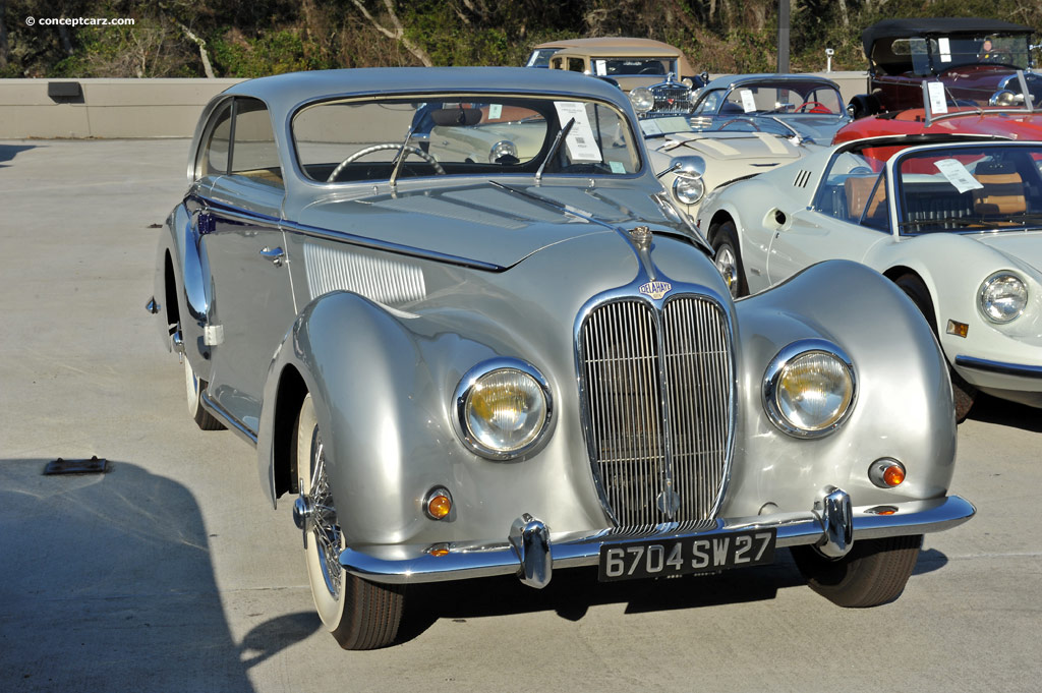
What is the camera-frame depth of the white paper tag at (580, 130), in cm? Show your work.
Edge pixels: (568, 101), (587, 163)
Physical size across the view ~ 27.3 cm
Apparent size = sqrt((587 - 568)**2 + (163 - 101)**2) = 65 px
Focal length ~ 1150 px
Depth = focal length * physical size / apparent size = 1150 * 27.3 / 65 = 483.0 cm
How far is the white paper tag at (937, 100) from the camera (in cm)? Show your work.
Edge pixels: (933, 81), (939, 115)
Physical size across the view ~ 33.8 cm
Apparent size = sqrt((939 - 933)**2 + (115 - 81)**2) = 35 px
Depth = focal length * physical size / apparent size = 1150 * 33.8 / 35 = 1110.6 cm
